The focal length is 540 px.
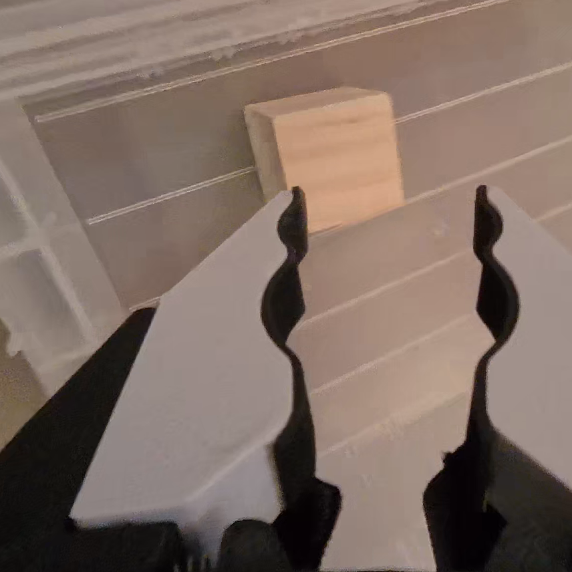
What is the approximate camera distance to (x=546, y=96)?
0.734ft

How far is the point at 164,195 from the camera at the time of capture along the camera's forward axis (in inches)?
7.78

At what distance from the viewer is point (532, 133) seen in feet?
0.752

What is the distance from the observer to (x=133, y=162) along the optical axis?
19.1cm

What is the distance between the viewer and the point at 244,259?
0.349 ft

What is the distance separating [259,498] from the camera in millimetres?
73
